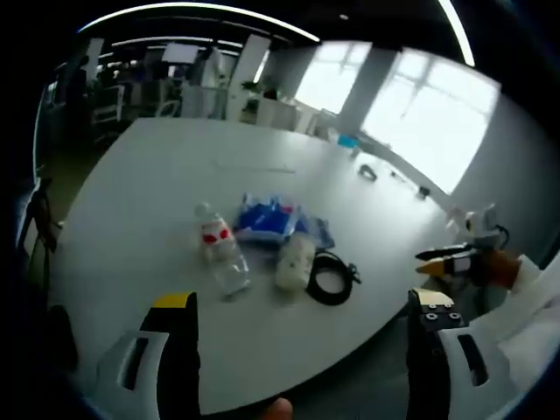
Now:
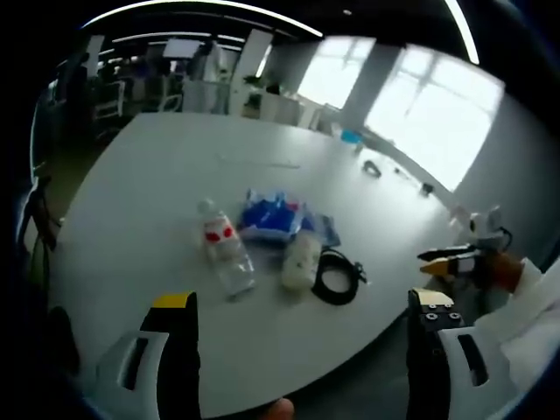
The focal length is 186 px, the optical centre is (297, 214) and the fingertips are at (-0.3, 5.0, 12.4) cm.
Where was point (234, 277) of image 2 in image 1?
[229, 277]
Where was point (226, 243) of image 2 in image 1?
[222, 245]
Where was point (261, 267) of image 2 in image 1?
[255, 267]
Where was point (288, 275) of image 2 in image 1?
[282, 275]
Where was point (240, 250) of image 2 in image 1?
[235, 251]
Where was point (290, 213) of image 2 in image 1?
[285, 215]
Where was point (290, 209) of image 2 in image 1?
[284, 212]
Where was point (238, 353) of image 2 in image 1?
[233, 350]
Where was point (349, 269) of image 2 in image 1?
[343, 271]
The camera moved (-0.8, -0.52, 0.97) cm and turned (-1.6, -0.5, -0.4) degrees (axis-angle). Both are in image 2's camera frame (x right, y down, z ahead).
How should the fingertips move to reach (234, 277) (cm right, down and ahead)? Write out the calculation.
Same point in image 1: (229, 277)
Lens distortion: small
With the camera's turn undone = (229, 277) rotated by (1.6, 0.5, 0.4) degrees = (231, 271)
Disparity in y = 271 - 277 = -6 px, too small to triangulate
Depth: about 26.3 cm
Right of the camera: about -9.6 cm
Down from the camera: about 9.7 cm
Offset = (right, down, depth) - fingertips = (-9.6, 9.7, 26.3) - (-0.3, 5.0, 12.4) = (-9.3, 4.7, 13.9) cm
Between the fingers? no
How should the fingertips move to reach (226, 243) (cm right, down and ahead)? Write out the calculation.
Same point in image 1: (222, 245)
Lens distortion: small
With the camera's turn undone = (222, 245) rotated by (1.6, 0.5, 0.4) degrees = (224, 239)
Disparity in y = 239 - 243 = -4 px, too small to triangulate
Depth: about 25.5 cm
Right of the camera: about -10.3 cm
Down from the camera: about 4.2 cm
Offset = (right, down, depth) - fingertips = (-10.3, 4.2, 25.5) - (-0.3, 5.0, 12.4) = (-10.0, -0.8, 13.1) cm
Between the fingers? no
